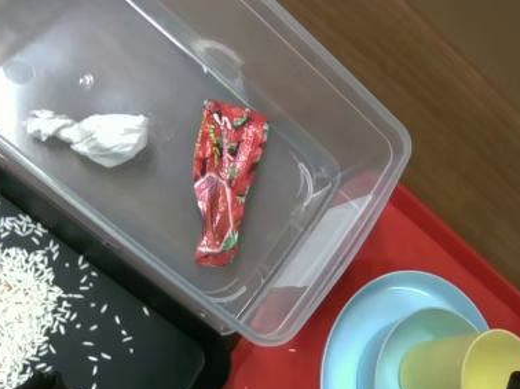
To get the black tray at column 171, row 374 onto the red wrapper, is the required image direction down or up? up
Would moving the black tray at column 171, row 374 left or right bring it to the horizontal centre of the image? right
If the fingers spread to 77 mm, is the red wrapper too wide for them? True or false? false
